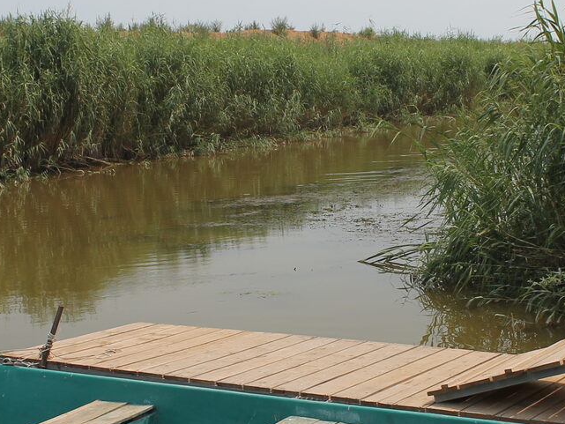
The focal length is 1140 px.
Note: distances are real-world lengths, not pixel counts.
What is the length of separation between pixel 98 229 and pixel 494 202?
5.69m

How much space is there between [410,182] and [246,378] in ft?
38.7

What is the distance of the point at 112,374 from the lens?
6245mm

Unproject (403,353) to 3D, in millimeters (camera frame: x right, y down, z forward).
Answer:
(680, 796, 6383)

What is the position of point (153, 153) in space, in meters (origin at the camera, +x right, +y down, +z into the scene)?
(-2.40, -1.07, 21.22)

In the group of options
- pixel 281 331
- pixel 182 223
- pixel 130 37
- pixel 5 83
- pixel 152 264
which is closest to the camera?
pixel 281 331

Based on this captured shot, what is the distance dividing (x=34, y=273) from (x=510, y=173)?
15.0 feet

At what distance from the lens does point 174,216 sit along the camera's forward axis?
14.3 metres

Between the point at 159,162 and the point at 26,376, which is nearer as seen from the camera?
the point at 26,376

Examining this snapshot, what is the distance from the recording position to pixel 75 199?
1605 centimetres

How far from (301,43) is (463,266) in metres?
20.1

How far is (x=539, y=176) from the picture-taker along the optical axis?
8.88m

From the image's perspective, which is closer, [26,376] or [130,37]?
[26,376]

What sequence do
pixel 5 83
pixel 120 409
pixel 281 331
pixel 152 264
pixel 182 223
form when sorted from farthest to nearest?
pixel 5 83, pixel 182 223, pixel 152 264, pixel 281 331, pixel 120 409

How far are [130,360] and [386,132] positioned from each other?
21.0 meters

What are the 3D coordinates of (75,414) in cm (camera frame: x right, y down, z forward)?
(-94, 92, 510)

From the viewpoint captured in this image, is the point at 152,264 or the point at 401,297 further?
the point at 152,264

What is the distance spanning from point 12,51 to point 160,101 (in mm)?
3353

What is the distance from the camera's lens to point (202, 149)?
72.0 feet

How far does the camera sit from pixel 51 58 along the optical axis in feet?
62.5

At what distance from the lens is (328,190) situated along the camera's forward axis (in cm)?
1649

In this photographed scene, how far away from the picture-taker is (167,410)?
531 centimetres

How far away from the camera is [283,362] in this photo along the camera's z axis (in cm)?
618
